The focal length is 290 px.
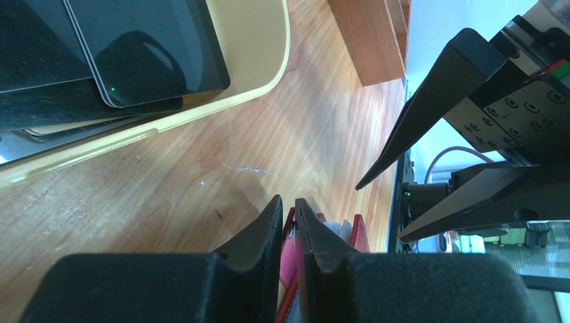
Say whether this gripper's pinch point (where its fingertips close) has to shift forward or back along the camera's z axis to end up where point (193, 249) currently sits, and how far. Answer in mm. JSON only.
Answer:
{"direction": "back", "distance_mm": 27}

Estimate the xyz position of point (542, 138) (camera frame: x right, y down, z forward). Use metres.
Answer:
(0.116, -0.012, 0.132)

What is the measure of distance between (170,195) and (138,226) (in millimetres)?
17

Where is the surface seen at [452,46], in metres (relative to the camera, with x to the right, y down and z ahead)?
(0.066, -0.048, 0.116)

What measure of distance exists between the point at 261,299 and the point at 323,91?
0.703 ft

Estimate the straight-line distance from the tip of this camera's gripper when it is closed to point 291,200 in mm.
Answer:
41

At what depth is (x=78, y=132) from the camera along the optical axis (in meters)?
0.08

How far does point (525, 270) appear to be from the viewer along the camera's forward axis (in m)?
3.19

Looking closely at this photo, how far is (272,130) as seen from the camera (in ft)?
0.59

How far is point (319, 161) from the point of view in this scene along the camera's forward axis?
0.756 ft

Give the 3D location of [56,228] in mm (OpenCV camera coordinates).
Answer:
(-68, 19, 83)

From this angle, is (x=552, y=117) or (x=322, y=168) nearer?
(x=552, y=117)

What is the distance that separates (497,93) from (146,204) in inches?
6.39

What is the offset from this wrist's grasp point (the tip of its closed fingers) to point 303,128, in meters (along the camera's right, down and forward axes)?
(0.010, -0.044, 0.064)

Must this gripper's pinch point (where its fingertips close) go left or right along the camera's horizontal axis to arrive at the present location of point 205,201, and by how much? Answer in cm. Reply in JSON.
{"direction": "left", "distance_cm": 3.7}

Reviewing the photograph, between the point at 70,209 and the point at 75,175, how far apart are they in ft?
0.03

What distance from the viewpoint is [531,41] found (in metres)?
0.11

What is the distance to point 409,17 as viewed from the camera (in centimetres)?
39.0

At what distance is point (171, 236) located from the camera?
114 millimetres

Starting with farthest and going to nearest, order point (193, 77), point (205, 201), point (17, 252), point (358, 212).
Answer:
point (358, 212) > point (205, 201) > point (193, 77) > point (17, 252)

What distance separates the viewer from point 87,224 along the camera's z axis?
0.09 meters

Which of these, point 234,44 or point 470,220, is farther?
point 470,220

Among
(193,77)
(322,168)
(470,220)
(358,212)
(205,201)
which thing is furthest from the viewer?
(358,212)

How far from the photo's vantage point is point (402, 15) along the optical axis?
1.150 feet

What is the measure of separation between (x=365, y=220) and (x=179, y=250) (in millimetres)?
228

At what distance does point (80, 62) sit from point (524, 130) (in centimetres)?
18.0

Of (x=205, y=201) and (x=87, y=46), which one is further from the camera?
(x=205, y=201)
